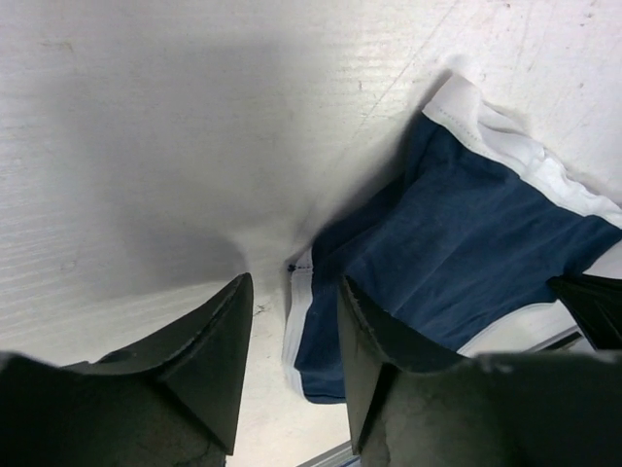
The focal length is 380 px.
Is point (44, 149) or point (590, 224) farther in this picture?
point (590, 224)

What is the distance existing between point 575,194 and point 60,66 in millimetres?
262

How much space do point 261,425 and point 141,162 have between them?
0.228 m

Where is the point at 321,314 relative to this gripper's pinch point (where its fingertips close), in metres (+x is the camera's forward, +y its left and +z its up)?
(0.035, -0.011, -0.020)

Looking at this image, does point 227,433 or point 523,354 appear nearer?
point 523,354

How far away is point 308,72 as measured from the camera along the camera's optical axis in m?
0.109

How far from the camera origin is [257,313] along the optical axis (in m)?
0.178

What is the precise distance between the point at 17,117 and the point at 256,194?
67 millimetres

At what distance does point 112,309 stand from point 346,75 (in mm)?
113

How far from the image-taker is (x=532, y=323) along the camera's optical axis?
43.1cm

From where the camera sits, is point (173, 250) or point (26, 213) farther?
point (173, 250)

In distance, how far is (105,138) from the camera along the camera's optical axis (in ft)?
0.317

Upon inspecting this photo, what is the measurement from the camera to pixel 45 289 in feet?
0.388

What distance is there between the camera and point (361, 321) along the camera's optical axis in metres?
0.097

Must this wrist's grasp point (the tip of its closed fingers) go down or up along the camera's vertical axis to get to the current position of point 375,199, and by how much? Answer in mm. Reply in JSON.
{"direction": "up", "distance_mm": 33}

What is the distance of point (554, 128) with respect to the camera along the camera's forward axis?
0.186 meters

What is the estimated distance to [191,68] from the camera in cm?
9.5

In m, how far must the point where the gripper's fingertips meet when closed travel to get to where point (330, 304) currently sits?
0.035

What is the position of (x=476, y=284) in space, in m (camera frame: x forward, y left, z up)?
(0.269, -0.119, -0.033)

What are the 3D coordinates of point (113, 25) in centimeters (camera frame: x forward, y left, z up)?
(8.2, 4.3, 4.6)

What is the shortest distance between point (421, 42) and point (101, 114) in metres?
0.095

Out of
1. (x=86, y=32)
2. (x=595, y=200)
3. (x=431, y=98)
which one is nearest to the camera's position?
(x=86, y=32)

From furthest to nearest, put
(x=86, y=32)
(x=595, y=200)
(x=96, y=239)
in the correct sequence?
(x=595, y=200) > (x=96, y=239) > (x=86, y=32)

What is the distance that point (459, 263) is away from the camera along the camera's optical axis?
23.1cm

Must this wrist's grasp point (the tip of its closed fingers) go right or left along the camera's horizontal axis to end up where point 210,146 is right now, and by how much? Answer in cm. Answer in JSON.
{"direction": "left", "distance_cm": 2.4}

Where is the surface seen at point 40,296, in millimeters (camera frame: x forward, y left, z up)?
(119, 85, -18)

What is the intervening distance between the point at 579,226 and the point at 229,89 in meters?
0.277
